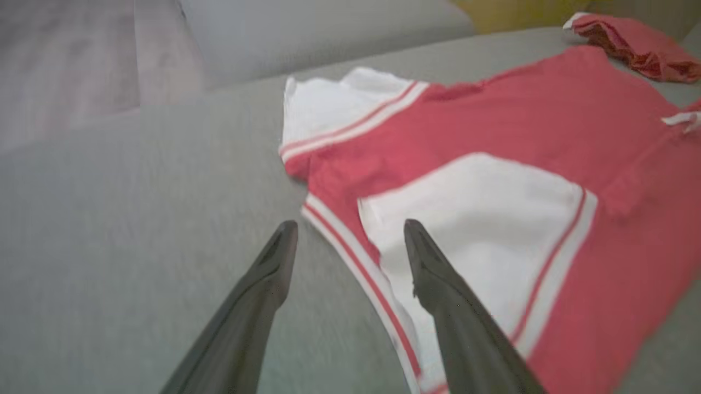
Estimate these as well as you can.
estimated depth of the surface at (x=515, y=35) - 41 centimeters
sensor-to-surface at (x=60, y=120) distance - 85 centimeters
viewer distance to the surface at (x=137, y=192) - 19 centimeters
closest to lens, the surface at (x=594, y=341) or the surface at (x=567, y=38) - the surface at (x=594, y=341)
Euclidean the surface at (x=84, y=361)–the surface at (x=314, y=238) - 13 centimeters
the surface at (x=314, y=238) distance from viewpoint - 16 centimeters
